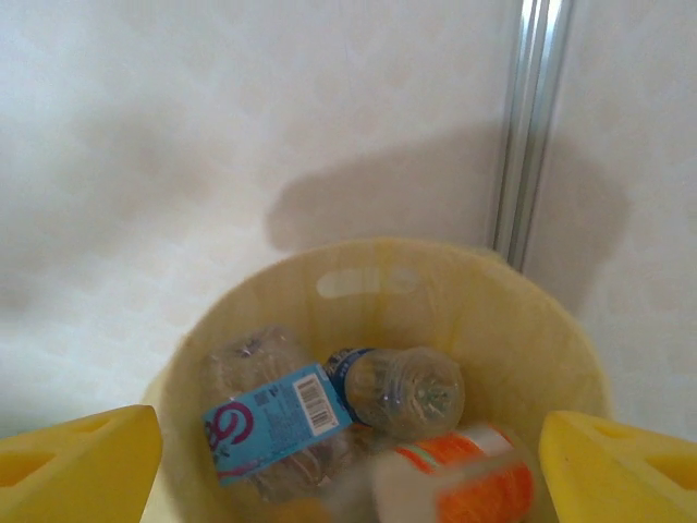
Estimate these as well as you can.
Q1. Need the farther of point <292, 209> and point <694, 376> from the camera. Tell me briefly.
A1. point <292, 209>

Q2. Could you estimate how far point <47, 92> is from the camera? Tell me briefly.
A2. Approximately 31.1 cm.

Q3. Is point <43, 109> farther from the camera than point <522, 111>?
A3. No

Q4. How far are point <292, 209> and point <522, 111> from each other? Answer in a sentence.
A4. It comes to 24.1 cm.

Q5. Who is nearer to the camera, point <566, 448> or point <607, 143>? Tell me briefly.
A5. Should be point <566, 448>.

Q6. Based on this photo, what's the distance between point <43, 109> and point <694, 376>? Tell me briefly.
A6. 52.8 cm or so.

